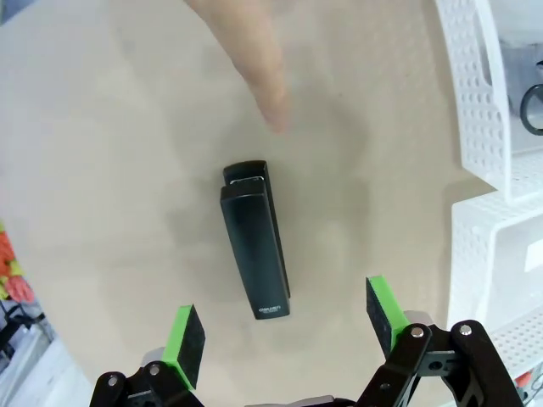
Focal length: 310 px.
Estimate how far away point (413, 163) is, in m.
0.228
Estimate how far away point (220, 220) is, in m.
0.240
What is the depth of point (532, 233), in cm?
24.9
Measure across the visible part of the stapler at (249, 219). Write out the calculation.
Real span ≈ 11.9 cm
Edge pixels: (239, 163), (268, 318)
Span in pixels = √((268 − 239)² + (318 − 163)²) = 158 px
